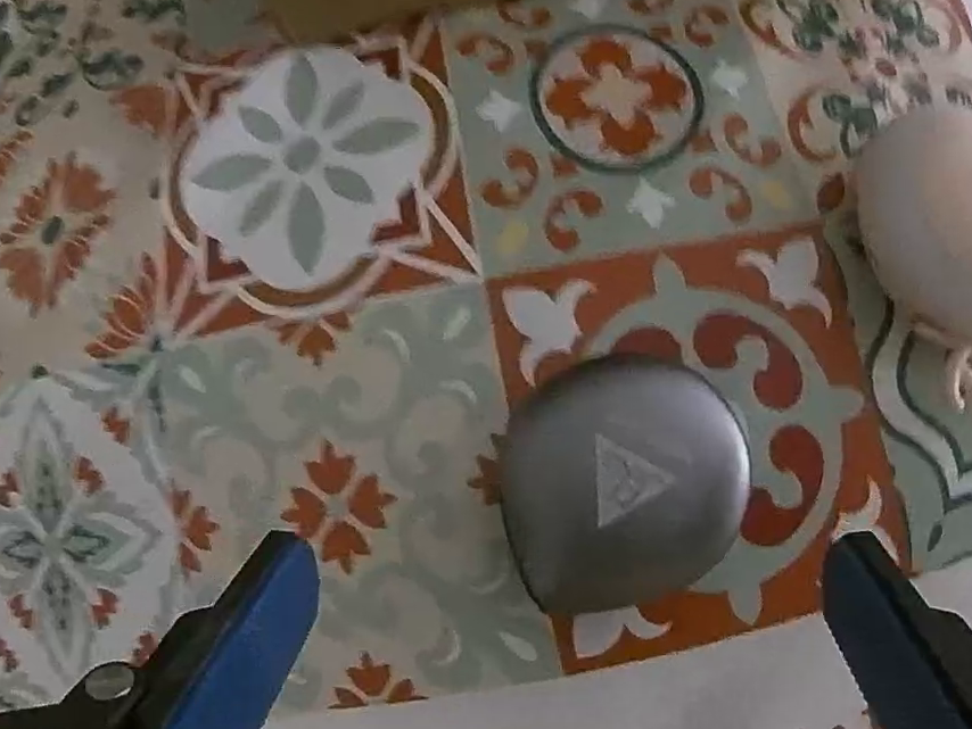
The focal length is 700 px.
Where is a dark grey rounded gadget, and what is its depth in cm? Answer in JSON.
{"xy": [624, 463], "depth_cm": 13.8}
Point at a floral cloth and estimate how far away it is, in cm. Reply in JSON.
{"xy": [207, 289], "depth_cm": 17.5}
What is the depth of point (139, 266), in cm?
17.5
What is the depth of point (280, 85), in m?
0.192
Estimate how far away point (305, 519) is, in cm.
16.0
